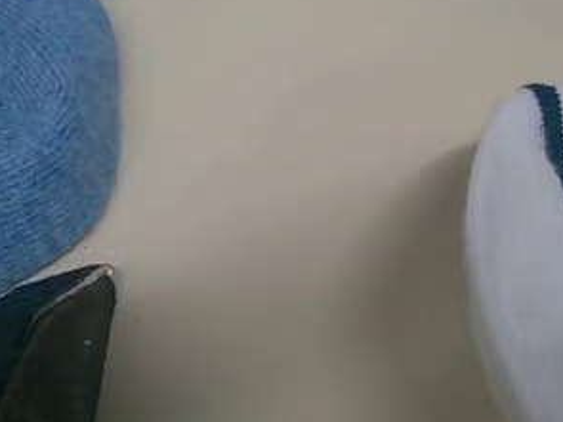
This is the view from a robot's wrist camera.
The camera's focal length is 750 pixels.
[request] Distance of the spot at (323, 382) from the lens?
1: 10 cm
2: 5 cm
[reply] 1
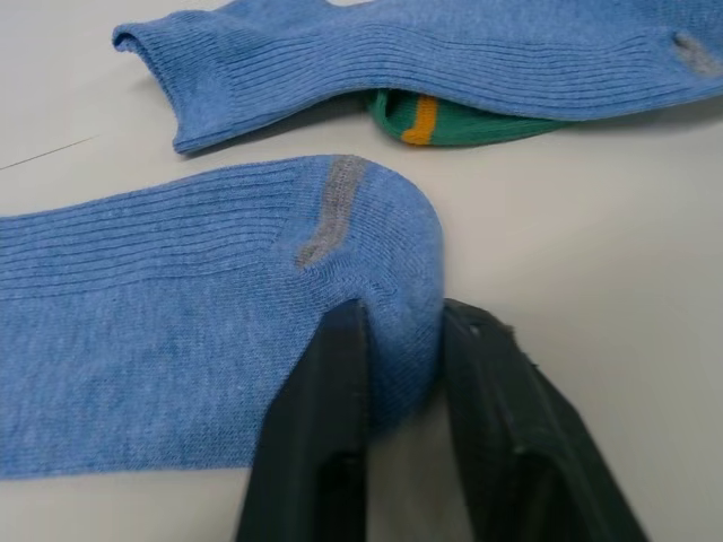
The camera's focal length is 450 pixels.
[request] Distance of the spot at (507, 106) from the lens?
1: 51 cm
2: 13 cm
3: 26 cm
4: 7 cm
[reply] 2
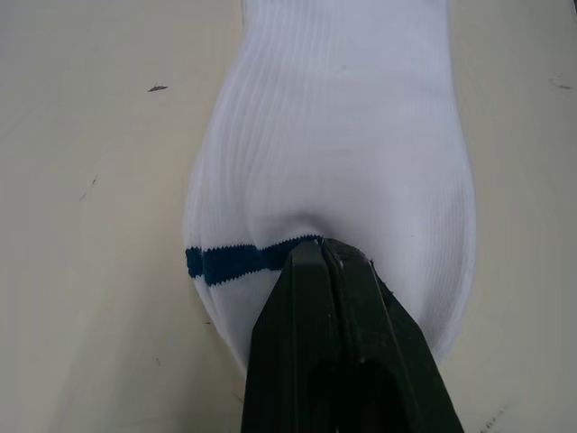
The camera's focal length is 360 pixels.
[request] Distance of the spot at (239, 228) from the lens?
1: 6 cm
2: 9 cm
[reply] 2
